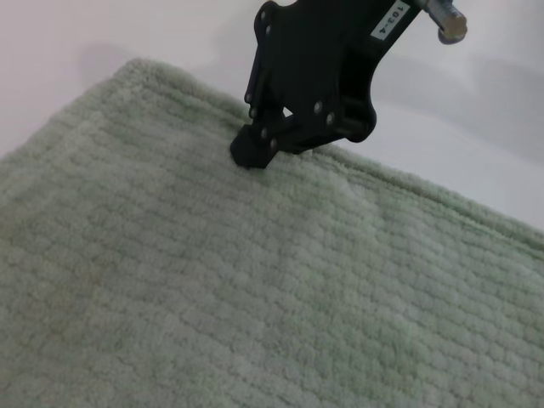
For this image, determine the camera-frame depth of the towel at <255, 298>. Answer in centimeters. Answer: 23.3 centimeters
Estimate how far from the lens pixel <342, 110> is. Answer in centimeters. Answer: 20.5 centimeters
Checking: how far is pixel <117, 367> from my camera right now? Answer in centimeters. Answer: 20.1 centimeters
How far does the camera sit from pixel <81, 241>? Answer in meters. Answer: 0.231 meters
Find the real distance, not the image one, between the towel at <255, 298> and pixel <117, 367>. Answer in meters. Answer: 0.065 meters
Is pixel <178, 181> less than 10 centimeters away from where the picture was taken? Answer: No
